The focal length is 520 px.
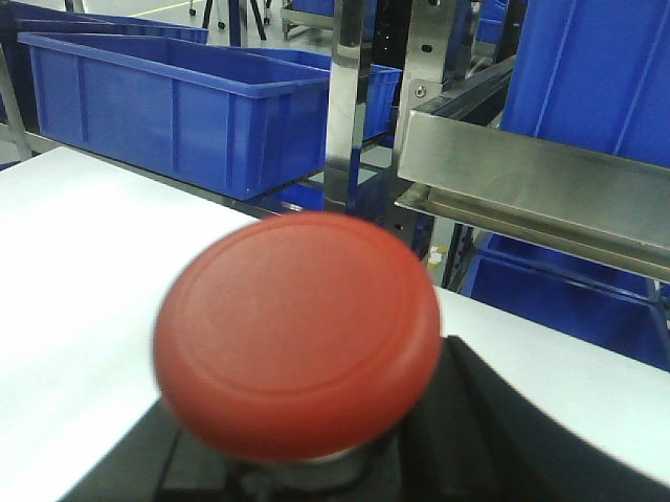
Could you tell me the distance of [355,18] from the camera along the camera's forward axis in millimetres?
587

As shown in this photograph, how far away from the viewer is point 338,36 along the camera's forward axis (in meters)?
0.605

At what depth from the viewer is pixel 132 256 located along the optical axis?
0.571m

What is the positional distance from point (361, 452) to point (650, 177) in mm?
452

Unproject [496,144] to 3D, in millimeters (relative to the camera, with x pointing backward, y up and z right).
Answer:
(-480, 84, 153)

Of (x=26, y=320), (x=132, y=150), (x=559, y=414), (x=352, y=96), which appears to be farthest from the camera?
(x=132, y=150)

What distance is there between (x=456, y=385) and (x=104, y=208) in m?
0.632

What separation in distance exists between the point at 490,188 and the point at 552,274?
2.129 feet

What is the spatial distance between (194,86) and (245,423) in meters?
0.728

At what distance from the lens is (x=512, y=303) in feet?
3.620

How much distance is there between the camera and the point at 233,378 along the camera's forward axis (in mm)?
75

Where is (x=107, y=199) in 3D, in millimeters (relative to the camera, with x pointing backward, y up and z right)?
(-663, 47, -285)

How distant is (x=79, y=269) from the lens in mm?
550

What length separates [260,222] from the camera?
9.2 cm

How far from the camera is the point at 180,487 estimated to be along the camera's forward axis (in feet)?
0.244

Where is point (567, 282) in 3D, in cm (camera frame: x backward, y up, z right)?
(-104.6, -9.5, 47.5)

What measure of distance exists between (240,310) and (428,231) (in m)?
0.717

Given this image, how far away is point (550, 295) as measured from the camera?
1.066m

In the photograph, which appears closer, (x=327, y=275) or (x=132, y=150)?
(x=327, y=275)

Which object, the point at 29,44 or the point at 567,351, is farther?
the point at 29,44

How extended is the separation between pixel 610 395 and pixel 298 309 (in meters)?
0.467

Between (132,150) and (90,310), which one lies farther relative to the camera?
(132,150)

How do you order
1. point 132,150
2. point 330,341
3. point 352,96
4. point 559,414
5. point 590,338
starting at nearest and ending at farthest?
point 330,341 < point 559,414 < point 352,96 < point 132,150 < point 590,338
